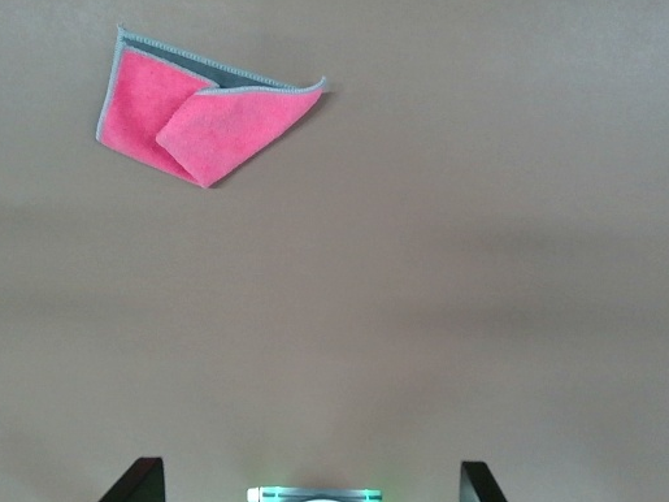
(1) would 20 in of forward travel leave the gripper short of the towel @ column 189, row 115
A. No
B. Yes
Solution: A
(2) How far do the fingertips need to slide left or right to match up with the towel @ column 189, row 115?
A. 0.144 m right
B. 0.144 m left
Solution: B
